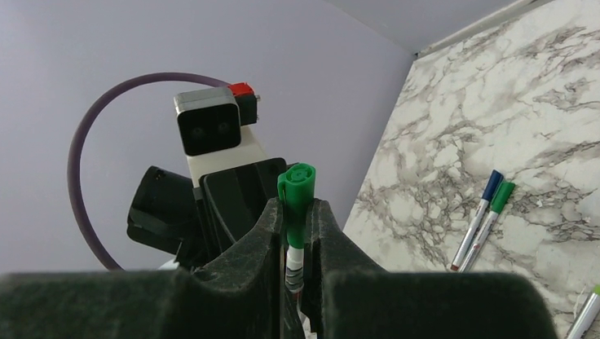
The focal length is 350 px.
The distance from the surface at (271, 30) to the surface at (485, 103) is 0.489 metres.
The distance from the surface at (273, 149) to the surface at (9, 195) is 0.508 metres.
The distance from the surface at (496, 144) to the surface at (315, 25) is 0.520 metres.
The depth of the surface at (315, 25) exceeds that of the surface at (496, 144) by 0.349 metres.
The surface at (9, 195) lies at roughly 0.682 metres from the camera.
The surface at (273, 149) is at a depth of 0.808 metres.
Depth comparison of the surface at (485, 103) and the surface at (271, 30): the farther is the surface at (271, 30).
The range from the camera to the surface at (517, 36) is 0.525 metres.
